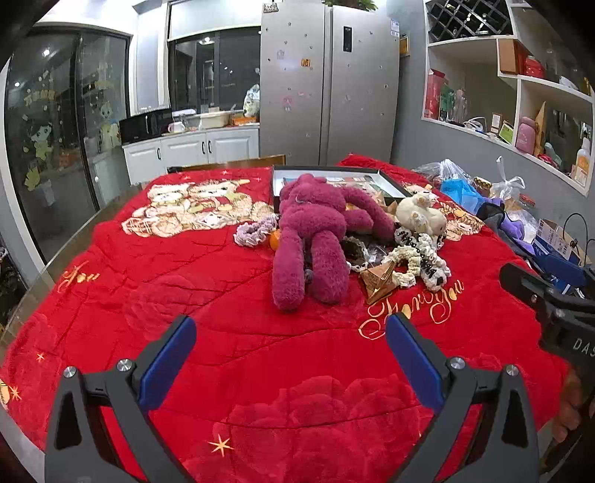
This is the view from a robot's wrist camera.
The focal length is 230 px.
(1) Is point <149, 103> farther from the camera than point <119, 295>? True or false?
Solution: true
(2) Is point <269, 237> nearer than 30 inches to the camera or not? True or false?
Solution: true
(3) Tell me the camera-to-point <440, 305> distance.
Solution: 9.8 inches
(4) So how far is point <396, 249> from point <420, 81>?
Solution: 53.4 inches
